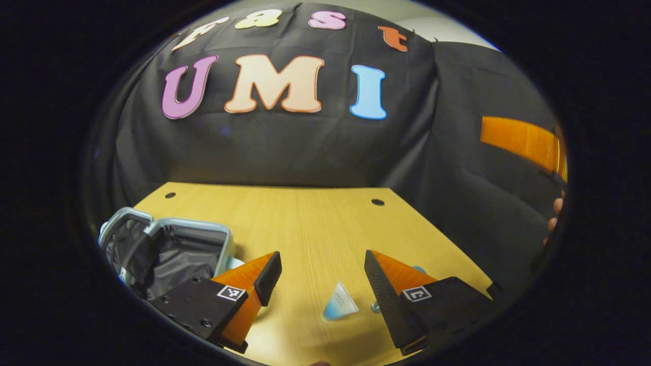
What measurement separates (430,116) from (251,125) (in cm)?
82.0

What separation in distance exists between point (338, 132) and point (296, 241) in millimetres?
453

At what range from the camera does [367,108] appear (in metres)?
0.558

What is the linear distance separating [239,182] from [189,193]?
224mm

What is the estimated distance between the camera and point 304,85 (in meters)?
0.469

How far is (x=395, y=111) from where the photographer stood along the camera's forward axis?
58.4 centimetres

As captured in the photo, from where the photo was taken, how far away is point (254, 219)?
41.4cm

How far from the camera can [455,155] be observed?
59.9 centimetres

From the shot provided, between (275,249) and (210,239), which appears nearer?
(210,239)

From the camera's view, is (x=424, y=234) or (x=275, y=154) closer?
(x=424, y=234)

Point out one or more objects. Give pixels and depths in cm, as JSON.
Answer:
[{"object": "desk", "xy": [305, 223], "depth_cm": 42.6}]

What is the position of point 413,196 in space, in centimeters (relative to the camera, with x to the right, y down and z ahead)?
(47.3, 5.8, 77.8)

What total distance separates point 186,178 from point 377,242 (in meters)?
0.796

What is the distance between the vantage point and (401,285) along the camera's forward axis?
0.243 ft

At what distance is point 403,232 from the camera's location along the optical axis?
0.411 meters

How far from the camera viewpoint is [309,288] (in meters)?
0.236

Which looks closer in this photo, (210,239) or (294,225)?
(210,239)

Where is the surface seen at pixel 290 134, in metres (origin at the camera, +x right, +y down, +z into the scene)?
(-0.122, -0.211, 0.548)
